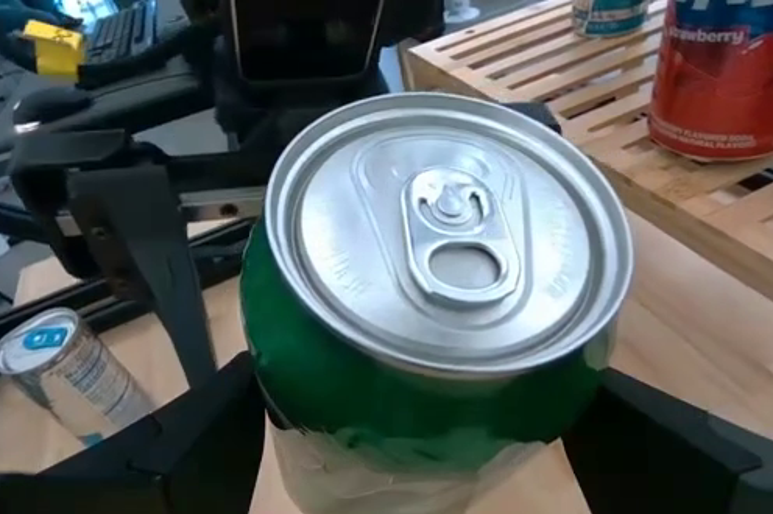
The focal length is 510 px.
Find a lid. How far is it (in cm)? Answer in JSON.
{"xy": [448, 234], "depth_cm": 7.6}
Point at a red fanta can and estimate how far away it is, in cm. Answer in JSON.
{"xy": [745, 47], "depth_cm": 20.5}
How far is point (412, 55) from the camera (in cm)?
42.8
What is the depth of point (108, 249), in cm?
17.1
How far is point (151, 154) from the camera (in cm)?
16.8
